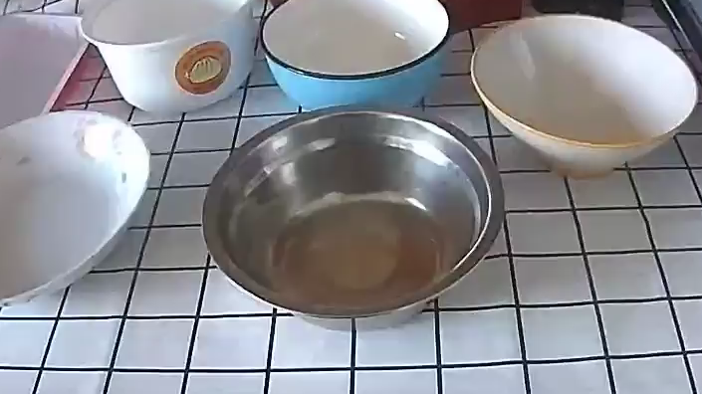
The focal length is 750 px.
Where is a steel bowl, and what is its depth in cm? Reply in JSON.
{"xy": [354, 220], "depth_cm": 47.8}
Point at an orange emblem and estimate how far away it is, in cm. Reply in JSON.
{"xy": [203, 69], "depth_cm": 55.2}
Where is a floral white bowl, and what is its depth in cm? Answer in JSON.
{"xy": [24, 204], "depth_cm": 53.3}
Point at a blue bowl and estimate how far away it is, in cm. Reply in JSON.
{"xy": [354, 42], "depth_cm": 56.3}
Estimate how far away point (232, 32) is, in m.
0.55
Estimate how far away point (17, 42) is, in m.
0.65
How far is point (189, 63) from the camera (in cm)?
54.3
